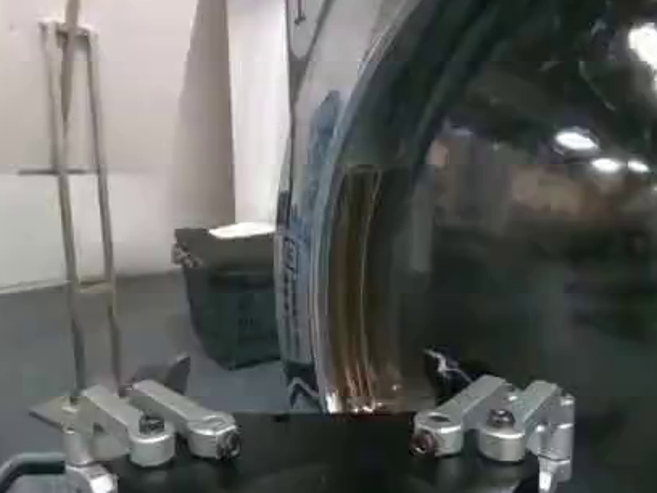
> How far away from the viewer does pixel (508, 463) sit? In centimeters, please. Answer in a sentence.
The range from the camera to pixel (508, 463) is 13.4 centimetres.
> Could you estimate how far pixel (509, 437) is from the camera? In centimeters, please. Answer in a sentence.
The distance between the camera and pixel (509, 437) comes out to 13.4 centimetres.
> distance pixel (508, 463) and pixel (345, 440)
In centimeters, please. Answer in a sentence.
The direct distance between pixel (508, 463) and pixel (345, 440) works out to 4.0 centimetres.
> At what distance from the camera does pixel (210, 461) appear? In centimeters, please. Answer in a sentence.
Pixel (210, 461) lies at roughly 13.2 centimetres from the camera.
